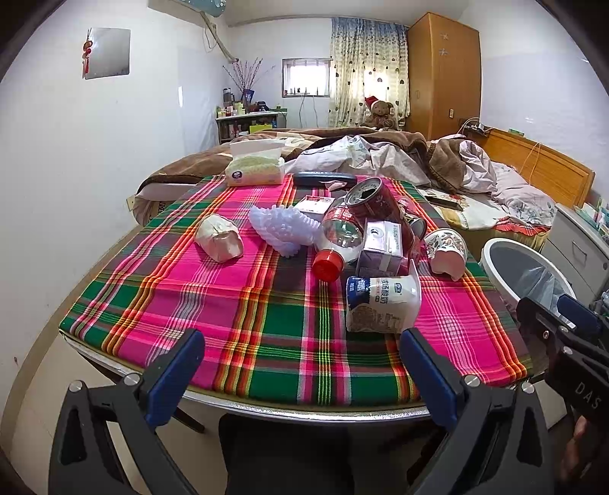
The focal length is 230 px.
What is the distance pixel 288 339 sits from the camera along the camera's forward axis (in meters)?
0.197

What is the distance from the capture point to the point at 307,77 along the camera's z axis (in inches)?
84.30

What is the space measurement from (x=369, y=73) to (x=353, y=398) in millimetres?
2975

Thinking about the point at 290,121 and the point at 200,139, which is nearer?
the point at 200,139

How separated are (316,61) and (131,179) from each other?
2352 mm

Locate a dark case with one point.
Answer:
(326, 179)

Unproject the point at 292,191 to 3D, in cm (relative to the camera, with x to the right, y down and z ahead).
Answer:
(-1.8, -15.4, 49.1)

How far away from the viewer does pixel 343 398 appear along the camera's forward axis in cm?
14.7

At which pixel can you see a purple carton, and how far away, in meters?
(383, 244), 0.192 meters

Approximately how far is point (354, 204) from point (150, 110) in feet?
5.832

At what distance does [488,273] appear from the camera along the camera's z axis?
0.872 ft

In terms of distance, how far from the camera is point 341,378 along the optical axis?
161 millimetres

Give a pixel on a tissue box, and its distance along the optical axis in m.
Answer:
[255,168], 0.502 m

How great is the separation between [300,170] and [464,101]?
6.622ft

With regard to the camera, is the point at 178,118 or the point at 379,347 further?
the point at 178,118

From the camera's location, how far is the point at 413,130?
2.012m

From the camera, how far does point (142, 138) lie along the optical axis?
1.161 m

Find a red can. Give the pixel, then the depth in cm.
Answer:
[375, 202], 21.4 cm

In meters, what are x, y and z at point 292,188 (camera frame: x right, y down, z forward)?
(-0.020, -0.167, 0.510)

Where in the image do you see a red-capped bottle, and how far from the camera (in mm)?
[337, 244], 242 mm

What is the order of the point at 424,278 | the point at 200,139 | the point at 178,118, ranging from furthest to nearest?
the point at 200,139 > the point at 178,118 > the point at 424,278

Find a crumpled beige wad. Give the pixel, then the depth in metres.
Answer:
(219, 238), 0.275 metres

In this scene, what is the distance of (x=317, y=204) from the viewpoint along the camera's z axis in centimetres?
34.9
